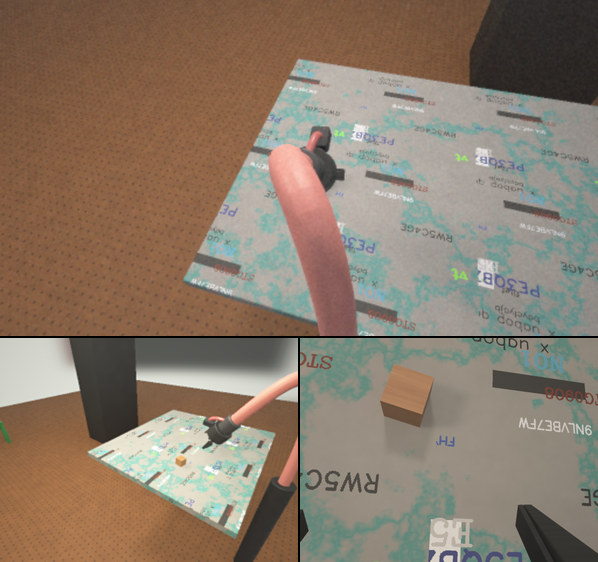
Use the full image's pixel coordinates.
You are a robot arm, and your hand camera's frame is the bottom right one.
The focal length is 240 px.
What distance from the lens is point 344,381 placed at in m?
0.240

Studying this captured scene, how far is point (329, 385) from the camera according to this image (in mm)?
237

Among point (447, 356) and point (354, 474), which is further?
point (447, 356)

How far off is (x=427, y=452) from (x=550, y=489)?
0.136 m

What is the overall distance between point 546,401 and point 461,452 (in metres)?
0.120

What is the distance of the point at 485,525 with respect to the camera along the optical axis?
23.3 cm

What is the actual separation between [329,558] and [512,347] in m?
0.289

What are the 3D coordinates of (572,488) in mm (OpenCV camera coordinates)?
(133, 41, 258)

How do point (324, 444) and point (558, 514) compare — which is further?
point (558, 514)

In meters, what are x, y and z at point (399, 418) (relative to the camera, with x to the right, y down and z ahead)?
(-0.048, -0.031, 0.234)

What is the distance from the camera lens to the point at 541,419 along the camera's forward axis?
270 millimetres

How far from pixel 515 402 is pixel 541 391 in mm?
37

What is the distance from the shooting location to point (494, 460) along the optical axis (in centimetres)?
24.9

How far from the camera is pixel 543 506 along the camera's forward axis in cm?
24.8

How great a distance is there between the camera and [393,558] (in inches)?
8.38

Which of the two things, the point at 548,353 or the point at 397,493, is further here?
the point at 548,353

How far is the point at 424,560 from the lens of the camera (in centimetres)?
21.7
